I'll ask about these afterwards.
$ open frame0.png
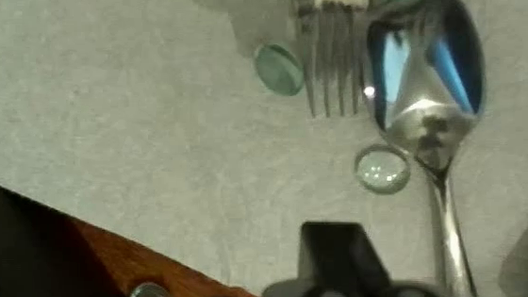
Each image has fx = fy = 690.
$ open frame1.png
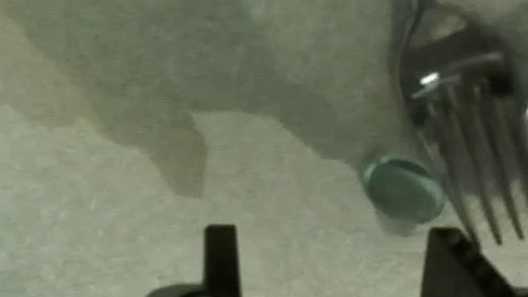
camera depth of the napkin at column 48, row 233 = 206mm
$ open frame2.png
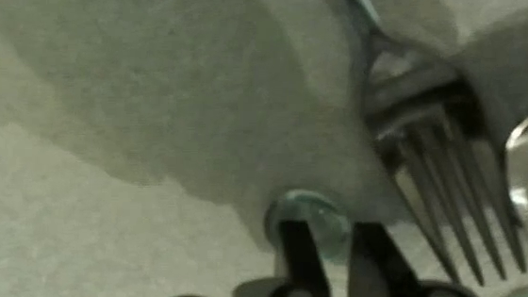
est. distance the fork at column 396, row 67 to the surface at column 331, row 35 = 16mm
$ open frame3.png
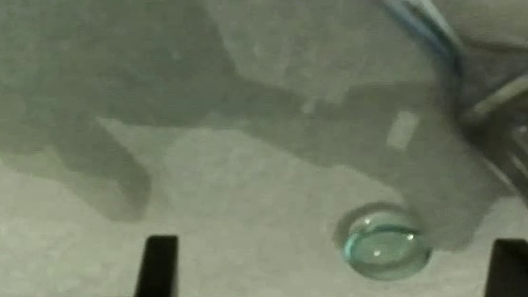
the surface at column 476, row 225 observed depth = 180mm
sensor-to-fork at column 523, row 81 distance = 153mm
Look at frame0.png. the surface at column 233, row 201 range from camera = 274mm
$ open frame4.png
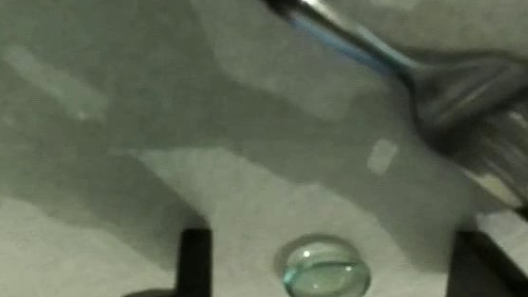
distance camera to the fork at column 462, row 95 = 138mm
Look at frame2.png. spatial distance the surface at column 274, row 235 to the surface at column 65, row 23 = 74mm
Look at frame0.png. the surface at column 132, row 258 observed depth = 289mm
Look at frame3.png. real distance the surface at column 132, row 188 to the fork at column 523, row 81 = 95mm
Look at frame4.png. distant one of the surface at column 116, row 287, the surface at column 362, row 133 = the surface at column 116, row 287
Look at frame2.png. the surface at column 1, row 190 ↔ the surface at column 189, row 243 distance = 55mm
